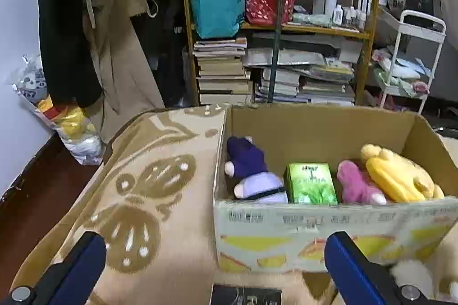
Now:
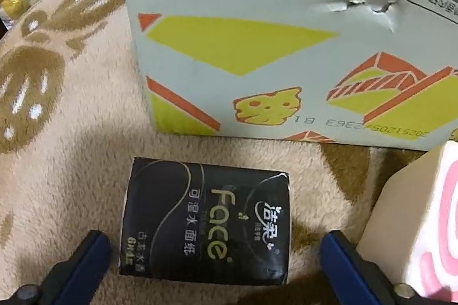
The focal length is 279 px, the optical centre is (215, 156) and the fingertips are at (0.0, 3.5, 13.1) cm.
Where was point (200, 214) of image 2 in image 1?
out of view
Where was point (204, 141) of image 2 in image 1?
[244, 274]
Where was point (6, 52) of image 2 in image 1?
[111, 204]
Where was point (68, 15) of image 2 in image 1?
[154, 186]
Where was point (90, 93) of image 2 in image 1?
[180, 246]
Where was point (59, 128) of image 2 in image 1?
[162, 264]
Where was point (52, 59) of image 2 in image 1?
[148, 218]
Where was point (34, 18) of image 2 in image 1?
[125, 179]
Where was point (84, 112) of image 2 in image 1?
[178, 257]
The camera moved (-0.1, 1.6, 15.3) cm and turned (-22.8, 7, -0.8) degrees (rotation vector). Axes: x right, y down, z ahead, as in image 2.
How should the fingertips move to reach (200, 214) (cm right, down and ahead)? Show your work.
Match in image 1: out of view, so can't triangulate
Depth ≈ 10.0 cm
Right of the camera = (x − centre x) × depth ÷ focal length = (200 − 215) × 10.0 ÷ 279 = -0.5 cm
Down from the camera = (y − centre y) × depth ÷ focal length = (214 − 156) × 10.0 ÷ 279 = 2.1 cm
Offset = (right, down, depth) − fingertips = (-0.5, 2.1, 10.0) − (0.0, 3.5, 13.1) = (-0.5, -1.4, -3.1) cm
Between the fingers? no
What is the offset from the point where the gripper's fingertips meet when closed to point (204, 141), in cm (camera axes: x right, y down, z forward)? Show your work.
Match in image 1: (244, 274)
Lens distortion: too large to triangulate
Depth ≈ 13.7 cm
Right of the camera = (x − centre x) × depth ÷ focal length = (204 − 215) × 13.7 ÷ 279 = -0.5 cm
Down from the camera = (y − centre y) × depth ÷ focal length = (141 − 156) × 13.7 ÷ 279 = -0.7 cm
Offset = (right, down, depth) − fingertips = (-0.5, -0.7, 13.7) − (0.0, 3.5, 13.1) = (-0.5, -4.2, 0.6) cm
Between the fingers? no
